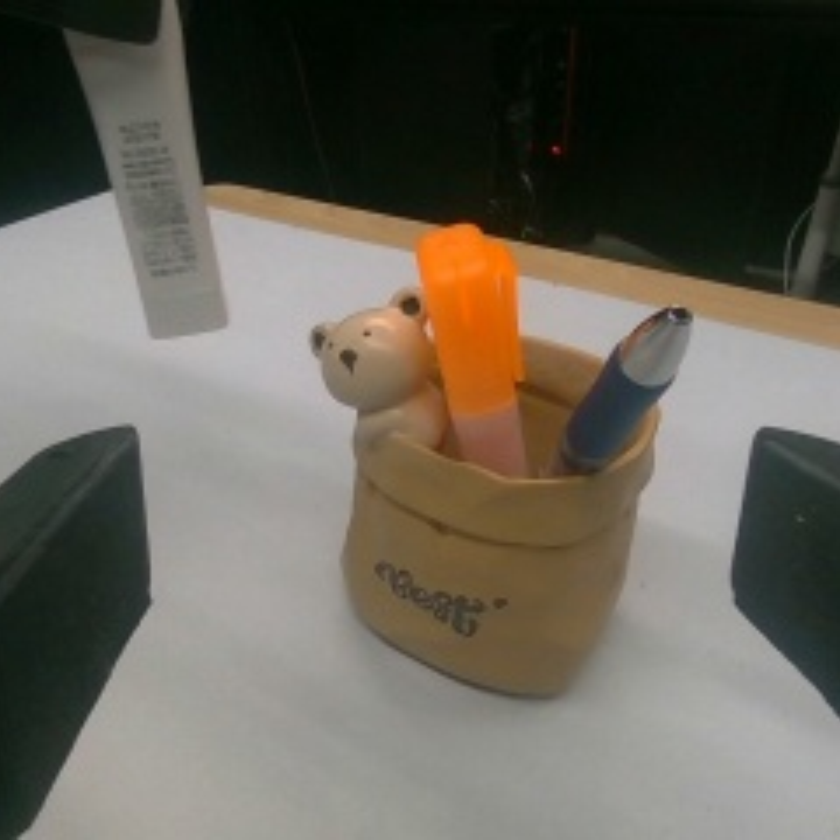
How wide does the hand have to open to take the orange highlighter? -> 18 mm.
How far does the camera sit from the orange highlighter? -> 166 mm.
